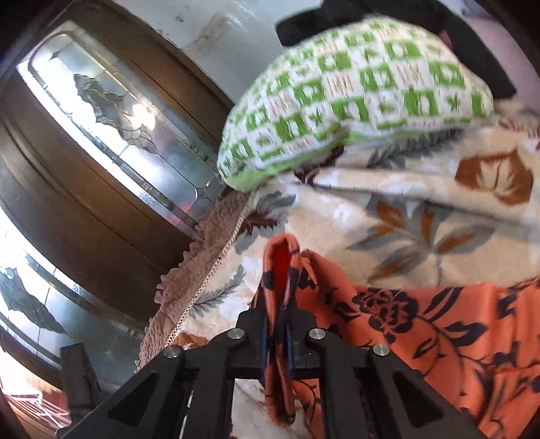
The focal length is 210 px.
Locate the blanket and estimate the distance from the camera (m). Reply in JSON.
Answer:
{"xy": [422, 209], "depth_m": 0.184}

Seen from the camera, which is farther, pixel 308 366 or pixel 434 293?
pixel 434 293

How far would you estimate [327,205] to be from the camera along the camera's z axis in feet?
0.890

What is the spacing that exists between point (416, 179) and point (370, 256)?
0.341 feet

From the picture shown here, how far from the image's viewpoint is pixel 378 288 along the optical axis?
16.6 centimetres

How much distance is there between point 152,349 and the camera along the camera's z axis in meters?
0.323

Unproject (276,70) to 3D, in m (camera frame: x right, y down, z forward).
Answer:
(0.004, -0.277, 0.262)

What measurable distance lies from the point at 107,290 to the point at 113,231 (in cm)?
22.2

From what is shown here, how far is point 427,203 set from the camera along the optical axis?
0.599 feet

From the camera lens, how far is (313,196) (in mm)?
300

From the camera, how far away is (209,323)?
0.921 ft

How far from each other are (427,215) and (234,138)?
12.26 inches

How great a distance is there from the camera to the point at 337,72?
0.194 meters

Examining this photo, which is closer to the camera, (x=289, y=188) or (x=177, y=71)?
(x=289, y=188)

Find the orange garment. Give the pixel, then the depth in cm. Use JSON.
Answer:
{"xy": [439, 331], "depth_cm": 9.5}

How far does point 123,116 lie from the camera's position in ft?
1.737

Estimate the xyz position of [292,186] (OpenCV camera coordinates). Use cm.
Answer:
(3.2, -8.7, 34.8)

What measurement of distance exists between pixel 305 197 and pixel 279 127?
0.115 meters

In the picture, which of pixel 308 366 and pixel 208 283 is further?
pixel 208 283
